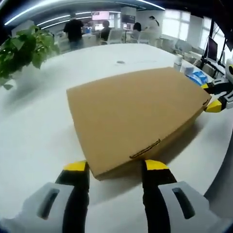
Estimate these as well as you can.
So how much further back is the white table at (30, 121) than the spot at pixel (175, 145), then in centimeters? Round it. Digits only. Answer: 4
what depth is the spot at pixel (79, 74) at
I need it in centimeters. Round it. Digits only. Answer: 40
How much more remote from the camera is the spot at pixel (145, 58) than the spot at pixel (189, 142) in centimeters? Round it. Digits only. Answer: 37
